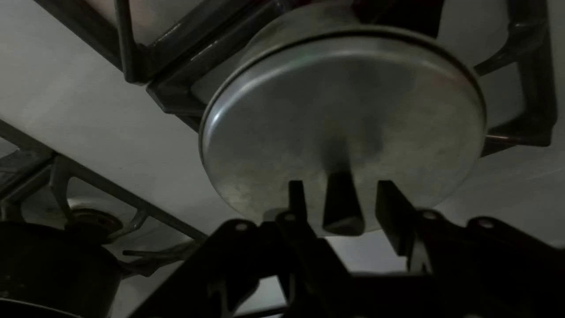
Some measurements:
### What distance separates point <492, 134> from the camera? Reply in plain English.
Its depth is about 28.3cm.

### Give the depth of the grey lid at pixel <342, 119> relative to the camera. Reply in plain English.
About 14.9cm.

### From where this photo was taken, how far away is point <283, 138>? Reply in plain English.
Somewhere near 15.8cm.

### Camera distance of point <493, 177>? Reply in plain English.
33.3cm, roughly.

